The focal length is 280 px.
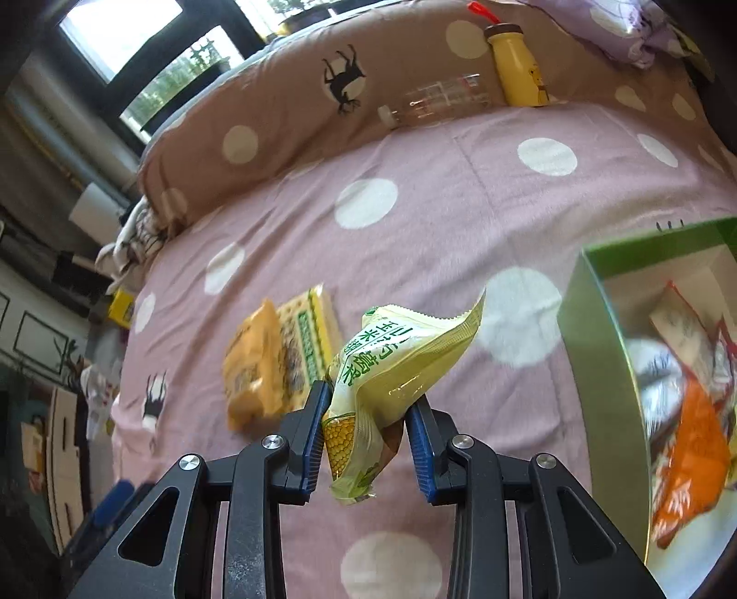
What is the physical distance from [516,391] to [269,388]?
0.522 feet

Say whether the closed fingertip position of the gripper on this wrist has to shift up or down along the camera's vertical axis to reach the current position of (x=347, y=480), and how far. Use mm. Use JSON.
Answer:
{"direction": "down", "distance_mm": 22}

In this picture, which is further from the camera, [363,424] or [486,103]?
[486,103]

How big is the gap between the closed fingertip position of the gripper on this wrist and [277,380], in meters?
0.086

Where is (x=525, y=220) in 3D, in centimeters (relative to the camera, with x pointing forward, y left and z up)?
(20.0, -13.2, 7.9)

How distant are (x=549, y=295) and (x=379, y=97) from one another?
1.191ft

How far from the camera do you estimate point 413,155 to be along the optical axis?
0.944 feet

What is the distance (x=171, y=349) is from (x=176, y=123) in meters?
0.404

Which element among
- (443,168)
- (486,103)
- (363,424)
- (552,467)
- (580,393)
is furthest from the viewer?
(486,103)

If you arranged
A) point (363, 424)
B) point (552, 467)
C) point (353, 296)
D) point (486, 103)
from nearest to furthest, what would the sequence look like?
point (552, 467)
point (363, 424)
point (353, 296)
point (486, 103)

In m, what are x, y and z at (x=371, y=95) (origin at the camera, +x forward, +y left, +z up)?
(0.329, -0.007, 0.324)

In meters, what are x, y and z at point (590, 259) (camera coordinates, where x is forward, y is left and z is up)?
(0.107, -0.112, 0.028)

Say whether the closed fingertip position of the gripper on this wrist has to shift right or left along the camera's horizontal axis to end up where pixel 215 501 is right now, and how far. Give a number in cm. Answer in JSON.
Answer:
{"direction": "left", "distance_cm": 4.5}

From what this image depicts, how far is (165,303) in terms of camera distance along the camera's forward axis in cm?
34.8

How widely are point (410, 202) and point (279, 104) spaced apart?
29.3cm

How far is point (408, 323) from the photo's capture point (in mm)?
96

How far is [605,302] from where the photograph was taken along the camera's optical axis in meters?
0.090

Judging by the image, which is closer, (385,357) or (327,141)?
(385,357)

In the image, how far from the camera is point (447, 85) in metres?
0.290

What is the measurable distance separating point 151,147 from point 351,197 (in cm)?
45.0

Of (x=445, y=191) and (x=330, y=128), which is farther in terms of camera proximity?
(x=330, y=128)

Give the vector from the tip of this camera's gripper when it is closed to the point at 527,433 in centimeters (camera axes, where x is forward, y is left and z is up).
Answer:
(1.1, -9.5, -3.4)

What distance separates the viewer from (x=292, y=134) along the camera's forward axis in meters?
0.376

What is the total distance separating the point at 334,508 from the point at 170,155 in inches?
23.01

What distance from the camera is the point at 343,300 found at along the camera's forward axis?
235 mm

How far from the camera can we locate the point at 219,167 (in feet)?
1.326

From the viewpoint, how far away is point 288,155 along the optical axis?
0.404 meters
